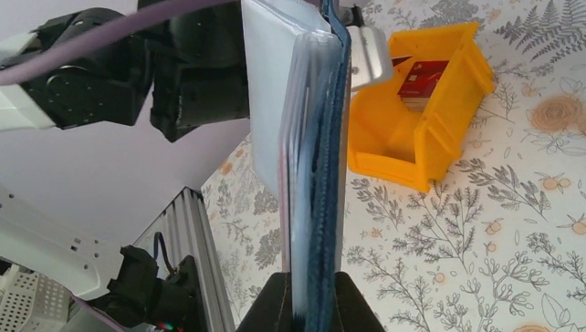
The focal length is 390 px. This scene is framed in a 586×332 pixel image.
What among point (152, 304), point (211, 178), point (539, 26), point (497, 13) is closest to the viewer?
point (539, 26)

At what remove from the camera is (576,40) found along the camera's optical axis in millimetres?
392

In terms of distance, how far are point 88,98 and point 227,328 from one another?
0.379m

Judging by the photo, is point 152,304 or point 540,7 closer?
point 540,7

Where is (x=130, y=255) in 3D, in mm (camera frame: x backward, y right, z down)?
(-542, -219, 121)

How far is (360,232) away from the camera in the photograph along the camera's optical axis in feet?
1.520

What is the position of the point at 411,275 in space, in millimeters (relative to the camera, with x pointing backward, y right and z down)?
(-388, 118, 109)

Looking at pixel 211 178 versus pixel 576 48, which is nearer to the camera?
pixel 576 48

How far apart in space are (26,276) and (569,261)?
1.272 m

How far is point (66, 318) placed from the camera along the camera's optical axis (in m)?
0.920

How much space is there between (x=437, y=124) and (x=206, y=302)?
41.6 cm

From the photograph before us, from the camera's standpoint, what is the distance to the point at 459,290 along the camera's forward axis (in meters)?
0.348

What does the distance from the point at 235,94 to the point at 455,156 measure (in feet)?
0.816

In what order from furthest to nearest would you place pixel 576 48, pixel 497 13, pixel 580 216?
pixel 497 13, pixel 576 48, pixel 580 216

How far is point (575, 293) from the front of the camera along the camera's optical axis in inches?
11.28

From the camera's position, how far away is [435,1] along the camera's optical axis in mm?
595

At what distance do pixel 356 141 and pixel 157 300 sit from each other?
354 millimetres

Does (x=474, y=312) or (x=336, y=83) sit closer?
(x=336, y=83)

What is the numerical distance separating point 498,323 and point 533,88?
9.56 inches

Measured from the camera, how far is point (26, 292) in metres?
1.063

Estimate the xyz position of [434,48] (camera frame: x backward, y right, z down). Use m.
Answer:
(-0.457, 0.169, -0.140)

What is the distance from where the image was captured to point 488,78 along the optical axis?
42.2 centimetres

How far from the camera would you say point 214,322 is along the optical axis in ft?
1.815
